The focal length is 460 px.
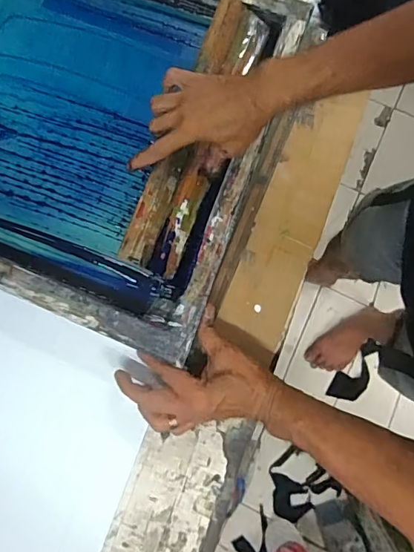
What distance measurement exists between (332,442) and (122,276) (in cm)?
26.7

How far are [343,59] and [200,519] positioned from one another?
1.594 ft

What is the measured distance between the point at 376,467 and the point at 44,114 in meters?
0.505

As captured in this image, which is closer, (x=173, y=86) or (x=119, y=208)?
(x=173, y=86)

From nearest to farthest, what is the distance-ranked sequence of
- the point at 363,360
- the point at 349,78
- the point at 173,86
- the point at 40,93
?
1. the point at 349,78
2. the point at 173,86
3. the point at 40,93
4. the point at 363,360

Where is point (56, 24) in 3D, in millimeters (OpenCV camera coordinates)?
(-200, -332, 536)

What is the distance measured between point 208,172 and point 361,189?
0.974 meters

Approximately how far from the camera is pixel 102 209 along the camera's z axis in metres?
0.538

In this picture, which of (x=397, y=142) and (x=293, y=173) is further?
(x=397, y=142)

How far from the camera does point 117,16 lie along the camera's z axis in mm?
542

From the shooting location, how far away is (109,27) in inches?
21.36

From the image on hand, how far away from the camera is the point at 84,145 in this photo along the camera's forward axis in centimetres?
53.8

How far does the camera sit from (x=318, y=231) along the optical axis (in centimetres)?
55.9

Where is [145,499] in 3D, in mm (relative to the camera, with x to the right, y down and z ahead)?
(-68, 225, 541)

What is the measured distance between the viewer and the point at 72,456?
1.885ft

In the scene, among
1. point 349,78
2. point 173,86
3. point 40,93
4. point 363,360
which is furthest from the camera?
point 363,360

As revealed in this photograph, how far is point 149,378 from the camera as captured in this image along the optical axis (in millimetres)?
542

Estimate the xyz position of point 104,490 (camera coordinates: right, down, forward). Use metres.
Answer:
(-0.121, 0.235, 0.585)

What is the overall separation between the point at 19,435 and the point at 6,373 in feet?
0.243

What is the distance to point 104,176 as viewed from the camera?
0.539 m

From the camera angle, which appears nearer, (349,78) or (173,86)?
(349,78)

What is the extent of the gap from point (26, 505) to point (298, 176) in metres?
0.495

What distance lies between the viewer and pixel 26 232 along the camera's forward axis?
1.742 ft
